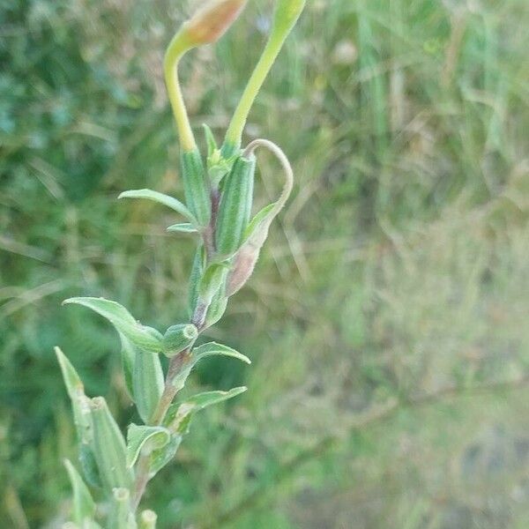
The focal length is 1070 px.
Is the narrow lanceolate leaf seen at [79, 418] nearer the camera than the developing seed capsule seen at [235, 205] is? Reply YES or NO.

NO

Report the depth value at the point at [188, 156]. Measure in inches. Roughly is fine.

~8 in

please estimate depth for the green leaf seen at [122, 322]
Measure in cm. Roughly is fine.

~23 cm

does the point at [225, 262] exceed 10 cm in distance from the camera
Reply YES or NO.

YES

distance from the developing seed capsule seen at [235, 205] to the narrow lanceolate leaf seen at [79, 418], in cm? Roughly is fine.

~8 cm

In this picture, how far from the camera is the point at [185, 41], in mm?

~197 mm

